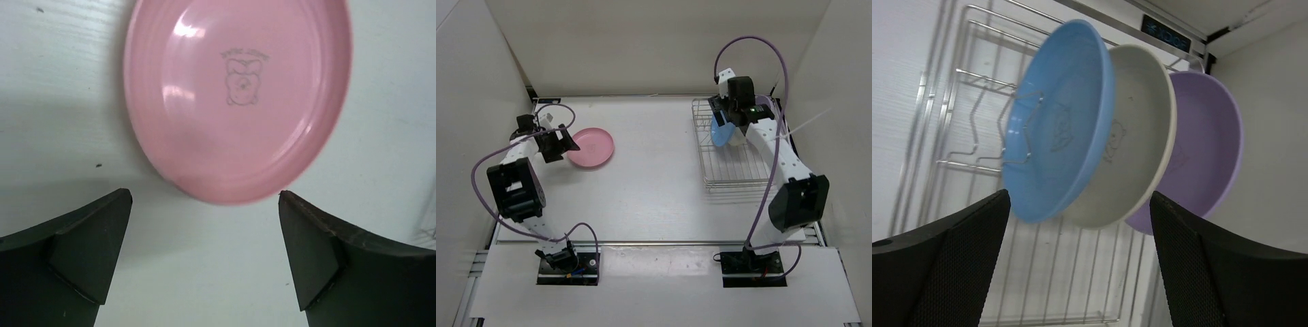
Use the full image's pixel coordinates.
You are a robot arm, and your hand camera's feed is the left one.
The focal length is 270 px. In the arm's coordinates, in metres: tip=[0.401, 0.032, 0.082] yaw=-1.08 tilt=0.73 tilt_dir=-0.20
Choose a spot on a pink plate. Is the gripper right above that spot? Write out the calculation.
Pink plate: pixel (238, 95)
Spot straight below the gripper: (167, 166)
Error right in the picture ≈ 0.070 m
Error up in the picture ≈ 0.046 m
Picture right, in the arm's axes = (cos(yaw), sin(yaw)) = (cos(-1.08), sin(-1.08)) = (0.471, -0.882)
Picture up, in the arm's axes = (-sin(yaw), cos(yaw)) = (0.882, 0.471)
Move = error right · picture right + error up · picture up = 0.070 · (0.471, -0.882) + 0.046 · (0.882, 0.471) = (0.074, -0.040) m
Goal = tip + move = (0.401, 0.032) + (0.074, -0.040) = (0.475, -0.008) m
Distance to move = √(0.074² + (-0.040)²) = 0.084 m
Lined up (within 0.02 m)? 0.084 ≥ 0.02, so no
